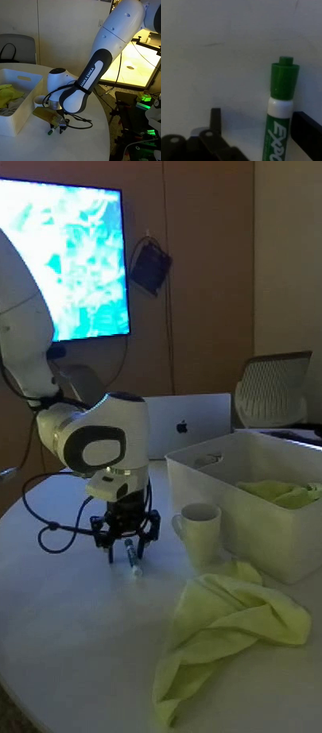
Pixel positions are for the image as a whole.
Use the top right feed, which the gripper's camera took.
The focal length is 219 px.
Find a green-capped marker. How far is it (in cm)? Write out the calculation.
Pixel: (279, 110)
Endpoints: (267, 111), (291, 114)
Span in pixels = √((291 − 267)² + (114 − 111)²) = 24 px
Actual span ≈ 1.6 cm
Distance = focal length × actual span ÷ span in pixels = 219 × 1.6 ÷ 24 = 14.6 cm
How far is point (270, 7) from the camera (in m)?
0.147
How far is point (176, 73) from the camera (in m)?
0.162
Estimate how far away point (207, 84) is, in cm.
16.3
